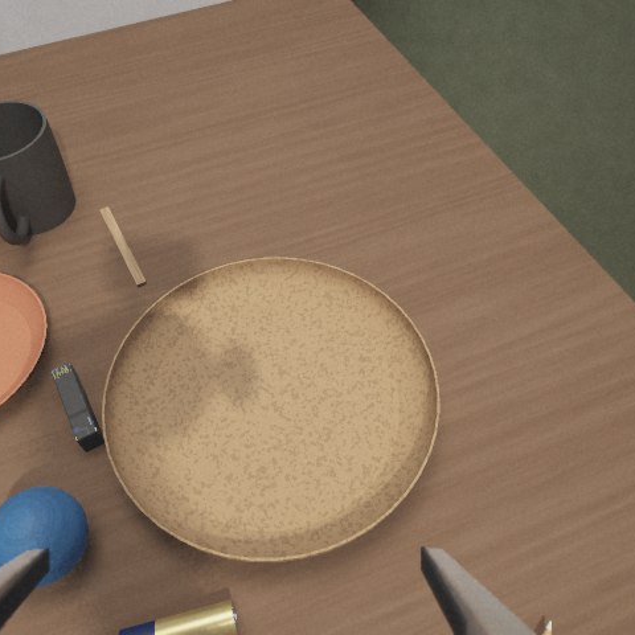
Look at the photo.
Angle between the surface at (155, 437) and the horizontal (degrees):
0
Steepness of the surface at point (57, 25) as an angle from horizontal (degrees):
90
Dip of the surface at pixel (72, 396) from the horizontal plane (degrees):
0
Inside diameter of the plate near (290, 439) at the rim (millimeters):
225
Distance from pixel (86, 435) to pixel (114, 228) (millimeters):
211
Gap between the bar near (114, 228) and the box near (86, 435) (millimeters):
90
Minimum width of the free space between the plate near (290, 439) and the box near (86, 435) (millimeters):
8
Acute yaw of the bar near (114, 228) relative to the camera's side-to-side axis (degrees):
60
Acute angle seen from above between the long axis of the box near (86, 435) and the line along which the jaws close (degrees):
61
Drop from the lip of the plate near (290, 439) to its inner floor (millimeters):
26
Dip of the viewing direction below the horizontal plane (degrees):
55
